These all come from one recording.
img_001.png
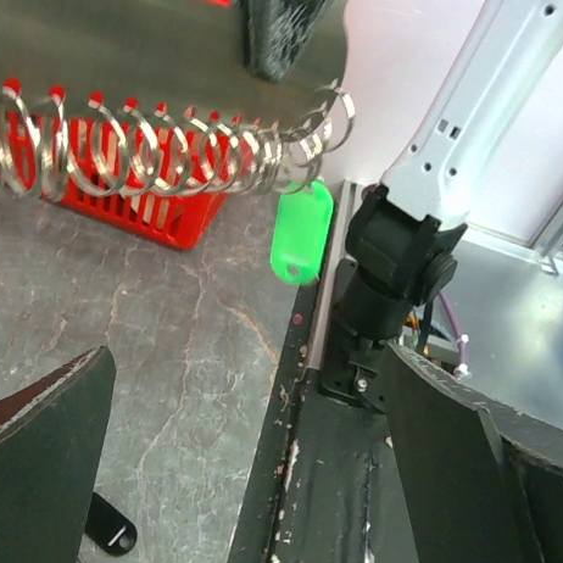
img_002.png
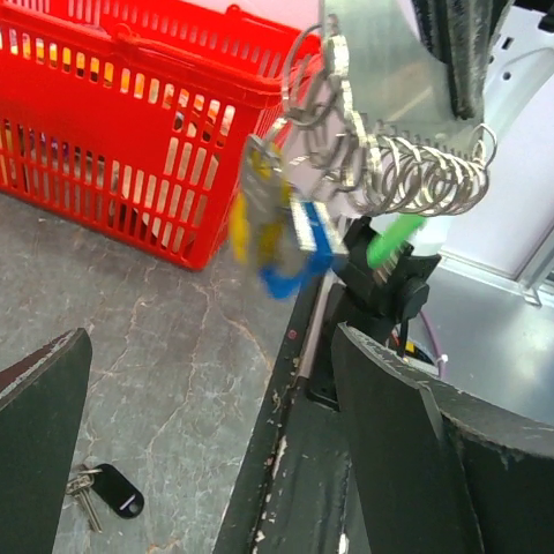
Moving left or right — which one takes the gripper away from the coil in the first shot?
Right.
